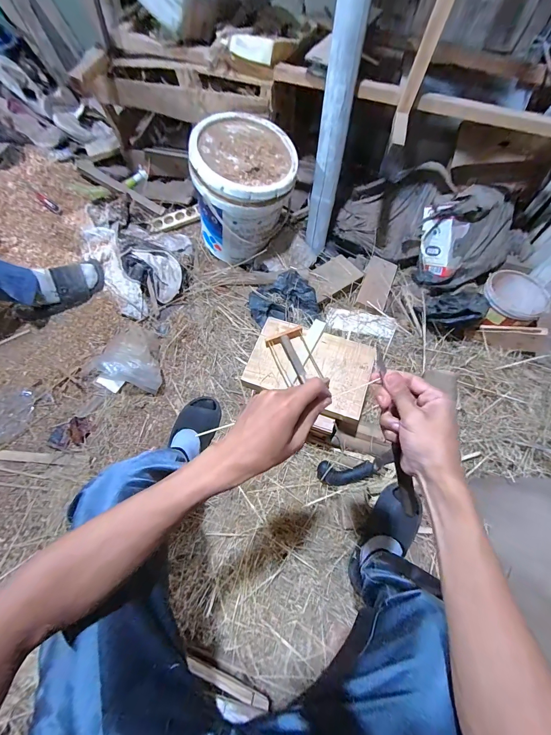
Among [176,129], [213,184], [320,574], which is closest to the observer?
[320,574]

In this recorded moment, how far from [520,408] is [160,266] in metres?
1.117

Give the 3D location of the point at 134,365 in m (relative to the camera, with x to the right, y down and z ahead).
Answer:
(-0.366, -0.006, 0.801)

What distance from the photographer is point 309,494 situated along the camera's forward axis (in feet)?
2.511

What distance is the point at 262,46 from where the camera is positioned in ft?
2.620

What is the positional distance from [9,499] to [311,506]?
0.720 meters

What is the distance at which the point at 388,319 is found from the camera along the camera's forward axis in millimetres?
993

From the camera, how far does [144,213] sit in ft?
3.616

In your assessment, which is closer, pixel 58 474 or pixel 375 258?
pixel 58 474

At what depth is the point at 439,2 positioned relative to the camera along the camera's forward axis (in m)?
0.649

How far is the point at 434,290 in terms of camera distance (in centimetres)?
107.1

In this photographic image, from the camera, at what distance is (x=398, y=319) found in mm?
1038

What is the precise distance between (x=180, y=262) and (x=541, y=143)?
1.234 metres

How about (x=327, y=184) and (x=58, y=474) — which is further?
(x=327, y=184)

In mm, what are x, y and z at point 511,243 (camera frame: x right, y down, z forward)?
(811, -426, 1057)

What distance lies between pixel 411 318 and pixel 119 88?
117.4cm

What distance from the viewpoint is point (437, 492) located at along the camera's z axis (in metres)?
0.289

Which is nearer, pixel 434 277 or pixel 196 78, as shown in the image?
pixel 196 78

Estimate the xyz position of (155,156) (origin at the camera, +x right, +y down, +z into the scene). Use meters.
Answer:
(-0.439, -0.773, 1.125)

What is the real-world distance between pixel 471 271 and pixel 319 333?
63.4 centimetres

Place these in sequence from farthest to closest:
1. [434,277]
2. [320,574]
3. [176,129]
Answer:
[176,129]
[434,277]
[320,574]

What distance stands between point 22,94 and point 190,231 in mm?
938

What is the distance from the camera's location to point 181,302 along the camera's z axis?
3.206ft
